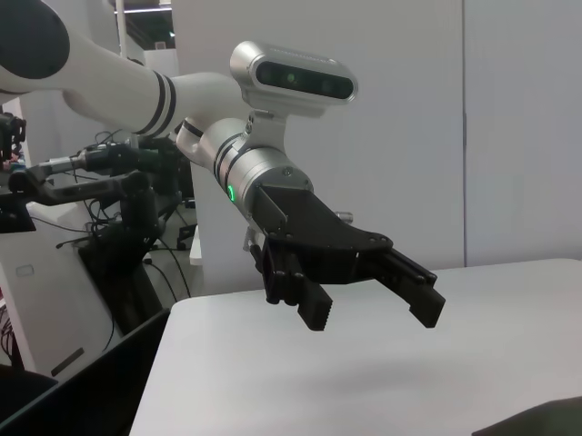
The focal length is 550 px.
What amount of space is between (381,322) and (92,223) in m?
1.260

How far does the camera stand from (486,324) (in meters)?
0.618

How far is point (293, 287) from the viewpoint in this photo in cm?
34.8

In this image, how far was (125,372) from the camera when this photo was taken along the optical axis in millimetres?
662

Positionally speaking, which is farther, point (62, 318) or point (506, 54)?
point (62, 318)

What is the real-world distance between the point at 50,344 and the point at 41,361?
0.054 metres

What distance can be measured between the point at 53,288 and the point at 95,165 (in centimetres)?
39.0

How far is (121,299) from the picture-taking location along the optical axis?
69.74 inches

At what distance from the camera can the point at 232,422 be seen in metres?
0.468

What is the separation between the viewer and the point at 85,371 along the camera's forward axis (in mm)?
610

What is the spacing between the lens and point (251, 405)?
0.493 metres

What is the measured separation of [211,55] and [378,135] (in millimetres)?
257

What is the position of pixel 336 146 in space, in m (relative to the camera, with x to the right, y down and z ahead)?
(0.057, -0.106, 0.790)

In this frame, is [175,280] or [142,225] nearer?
[142,225]

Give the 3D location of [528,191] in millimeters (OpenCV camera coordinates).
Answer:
(345, -43, 824)

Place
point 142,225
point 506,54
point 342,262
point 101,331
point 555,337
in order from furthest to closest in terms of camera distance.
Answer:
point 101,331 → point 142,225 → point 506,54 → point 555,337 → point 342,262

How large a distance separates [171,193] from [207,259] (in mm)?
1088

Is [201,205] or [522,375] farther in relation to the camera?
[201,205]

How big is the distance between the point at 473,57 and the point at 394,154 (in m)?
0.169

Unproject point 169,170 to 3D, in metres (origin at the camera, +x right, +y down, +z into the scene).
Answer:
(-0.384, -0.152, 1.670)

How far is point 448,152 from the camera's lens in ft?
2.631

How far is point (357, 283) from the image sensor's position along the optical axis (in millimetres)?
791

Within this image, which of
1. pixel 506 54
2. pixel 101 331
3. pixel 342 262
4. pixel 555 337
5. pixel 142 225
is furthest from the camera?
pixel 101 331
